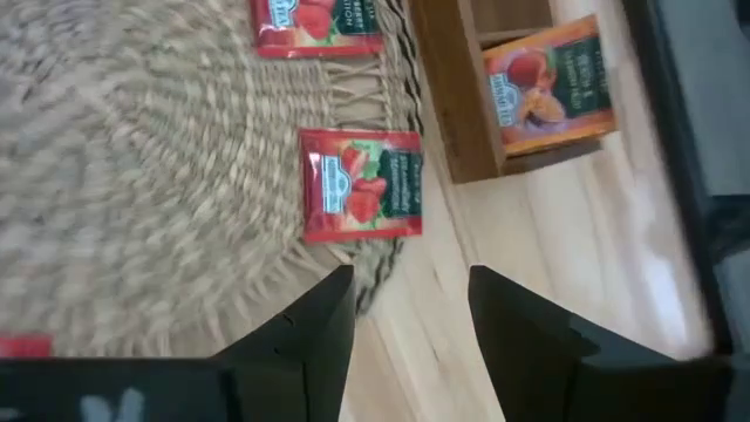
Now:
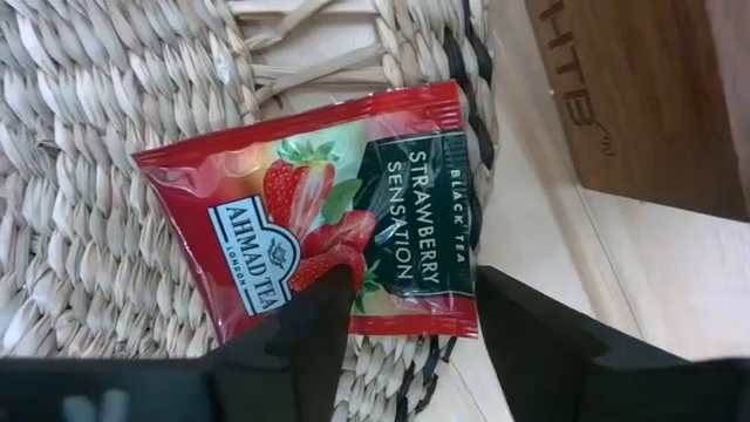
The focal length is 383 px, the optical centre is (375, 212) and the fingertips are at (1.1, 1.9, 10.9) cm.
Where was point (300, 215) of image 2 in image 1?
[354, 169]
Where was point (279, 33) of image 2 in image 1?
[347, 101]
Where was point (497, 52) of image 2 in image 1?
[425, 125]
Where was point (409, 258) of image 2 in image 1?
[397, 199]
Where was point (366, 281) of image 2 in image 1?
[378, 212]
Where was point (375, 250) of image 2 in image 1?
[384, 197]
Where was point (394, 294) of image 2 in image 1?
[388, 218]
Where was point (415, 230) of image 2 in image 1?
[397, 186]
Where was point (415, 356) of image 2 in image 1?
[386, 250]
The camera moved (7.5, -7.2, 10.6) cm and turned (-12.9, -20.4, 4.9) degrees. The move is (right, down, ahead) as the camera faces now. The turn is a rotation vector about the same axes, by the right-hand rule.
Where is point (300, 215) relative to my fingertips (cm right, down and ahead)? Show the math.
Match in image 1: (354, 169)
Lens distortion: small
With the camera's turn undone = (354, 169) rotated by (12.9, 20.4, -4.9) degrees = (489, 69)
Shift in x = 489 - 300 = 189 px
Pixels from centre = 489 - 375 = 114 px
Depth = (focal length * move right - pixels from centre * move ahead) / shift = (383 * 7.5 - 114 * 10.6) / 189 = (2872.5 - 1208.4) / 189 = 1664.1 / 189 = 8.8 cm
Right of the camera = (x - centre x) * depth / focal length = (300 - 375) * 8.8 / 383 = -1.7 cm
Down from the camera = (y - centre y) * depth / focal length = (215 - 212) * 8.8 / 383 = 0.1 cm
From the fingertips = (right, down, depth) - fingertips = (-1.7, 0.1, 8.8) - (1.1, 1.9, 10.9) = (-2.8, -1.8, -2.1) cm
Between the fingers? no
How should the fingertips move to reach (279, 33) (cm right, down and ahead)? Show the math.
Match in image 1: (347, 101)
Lens distortion: small
With the camera's turn undone = (347, 101) rotated by (12.9, 20.4, -4.9) degrees = (476, -11)
Shift in x = 476 - 279 = 197 px
Pixels from centre = 476 - 375 = 101 px
Depth = (focal length * move right - pixels from centre * move ahead) / shift = (383 * 7.5 - 101 * 10.6) / 197 = (2872.5 - 1070.6) / 197 = 1801.9 / 197 = 9.1 cm
Right of the camera = (x - centre x) * depth / focal length = (279 - 375) * 9.1 / 383 = -2.3 cm
Down from the camera = (y - centre y) * depth / focal length = (33 - 212) * 9.1 / 383 = -4.3 cm
From the fingertips = (right, down, depth) - fingertips = (-2.3, -4.3, 9.1) - (1.1, 1.9, 10.9) = (-3.4, -6.2, -1.8) cm
Between the fingers? no
